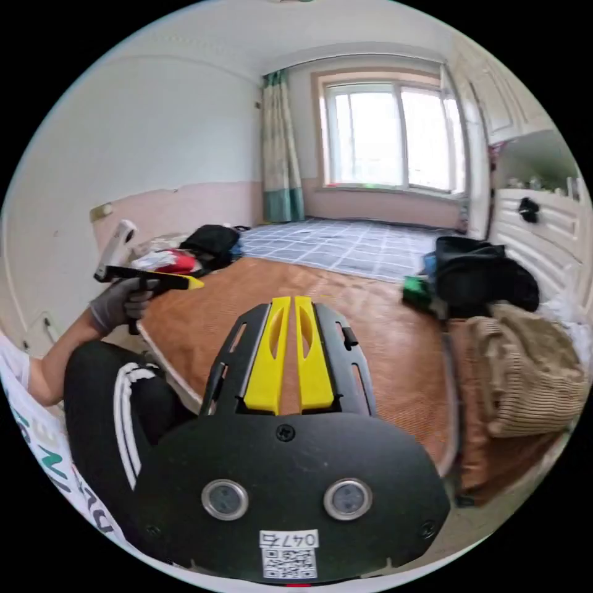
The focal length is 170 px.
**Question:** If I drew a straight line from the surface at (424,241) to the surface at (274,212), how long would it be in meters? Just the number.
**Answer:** 2.15

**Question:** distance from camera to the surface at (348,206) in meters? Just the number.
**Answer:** 2.29

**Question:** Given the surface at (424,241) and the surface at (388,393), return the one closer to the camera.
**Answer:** surface at (388,393)

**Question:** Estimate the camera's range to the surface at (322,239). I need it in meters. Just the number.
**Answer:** 1.53

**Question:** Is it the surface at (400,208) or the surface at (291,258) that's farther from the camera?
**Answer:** surface at (400,208)

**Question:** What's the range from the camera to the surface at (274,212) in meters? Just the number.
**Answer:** 2.54

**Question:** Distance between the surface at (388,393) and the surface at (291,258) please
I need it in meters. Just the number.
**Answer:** 0.98

